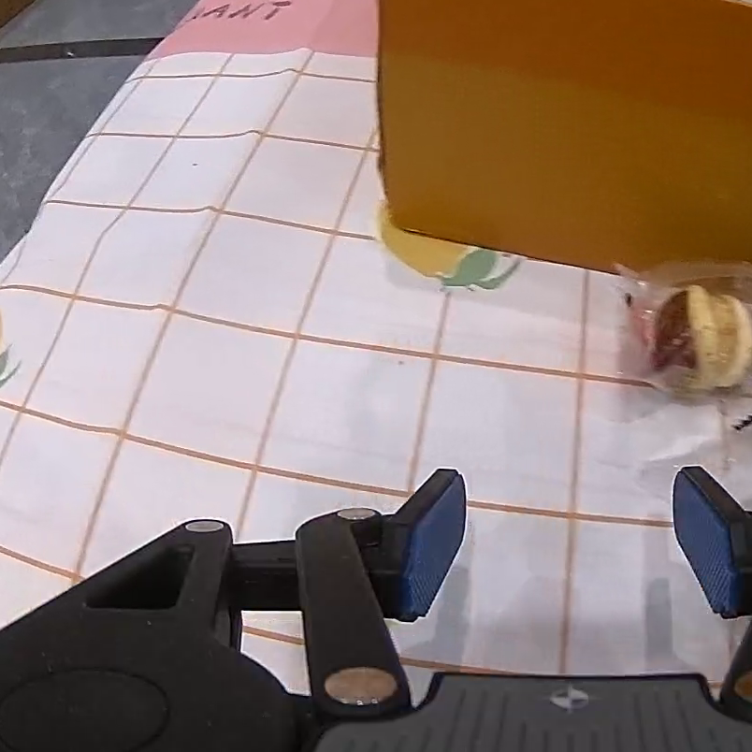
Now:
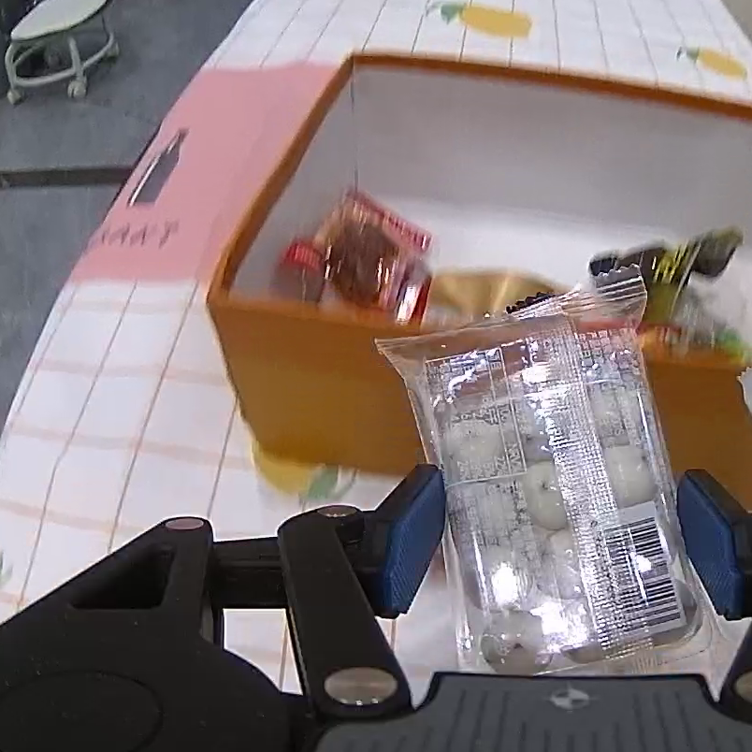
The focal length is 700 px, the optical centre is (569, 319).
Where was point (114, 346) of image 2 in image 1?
[199, 112]
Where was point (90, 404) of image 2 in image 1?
[158, 171]
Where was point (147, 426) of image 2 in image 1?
[233, 192]
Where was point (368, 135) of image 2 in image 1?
out of view
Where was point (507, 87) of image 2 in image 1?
out of view
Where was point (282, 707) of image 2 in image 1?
on the gripper
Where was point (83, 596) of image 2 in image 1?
on the gripper
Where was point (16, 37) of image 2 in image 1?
out of view
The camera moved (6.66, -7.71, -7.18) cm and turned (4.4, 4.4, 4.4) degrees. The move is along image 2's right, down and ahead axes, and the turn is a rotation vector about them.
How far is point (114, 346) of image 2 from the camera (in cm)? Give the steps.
In image 1: (199, 112)
Lens distortion: too large to triangulate
Estimated depth ≈ 34.9 cm
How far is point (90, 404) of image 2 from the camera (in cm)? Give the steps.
In image 1: (158, 171)
Lens distortion: too large to triangulate
Estimated depth ≈ 32.0 cm
